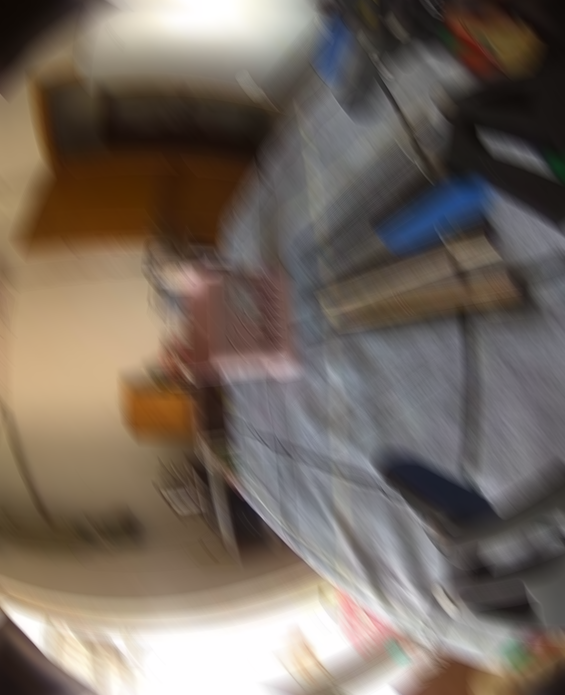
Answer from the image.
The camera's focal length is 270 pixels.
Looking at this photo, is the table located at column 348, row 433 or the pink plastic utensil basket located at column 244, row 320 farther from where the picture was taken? The pink plastic utensil basket.
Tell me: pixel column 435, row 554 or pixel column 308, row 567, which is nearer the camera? Pixel column 435, row 554.
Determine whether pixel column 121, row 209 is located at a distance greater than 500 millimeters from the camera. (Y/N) Y.
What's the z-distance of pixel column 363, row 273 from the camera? 243 millimeters.
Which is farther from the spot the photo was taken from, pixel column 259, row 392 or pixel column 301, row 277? Pixel column 259, row 392.
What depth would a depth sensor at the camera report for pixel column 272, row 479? 448 millimeters.
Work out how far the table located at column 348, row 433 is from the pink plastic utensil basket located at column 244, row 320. 193 millimeters.
